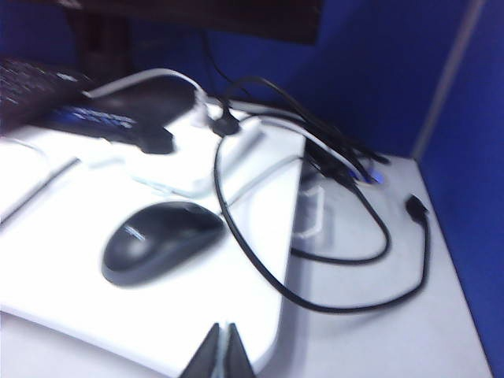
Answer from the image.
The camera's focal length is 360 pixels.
If a printer prints this photo starting from its bottom edge, which of the flat white block near (201, 161) or the black mouse gets printed first?
Answer:
the black mouse
Suppose a sheet of paper hides the photo's left half. Would most of the black mouse be hidden?
Answer:
yes
